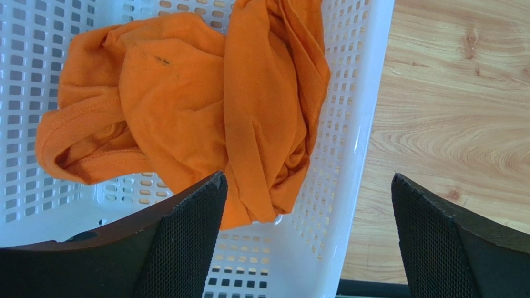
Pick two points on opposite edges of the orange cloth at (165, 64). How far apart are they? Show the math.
Physical size ≈ 20.3 cm
Opposite edges: (75, 37), (319, 112)
Apparent size = √((319 − 75)² + (112 − 37)²) = 255 px
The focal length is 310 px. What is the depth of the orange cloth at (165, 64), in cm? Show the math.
Distance = focal length × physical size / apparent size = 310 × 20.3 / 255 = 24.7 cm
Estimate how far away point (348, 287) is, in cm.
35.5
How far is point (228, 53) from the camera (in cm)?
24.3
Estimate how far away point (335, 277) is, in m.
0.23
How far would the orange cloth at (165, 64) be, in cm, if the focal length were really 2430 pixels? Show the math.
Distance = focal length × physical size / apparent size = 2430 × 20.3 / 255 = 193.4 cm
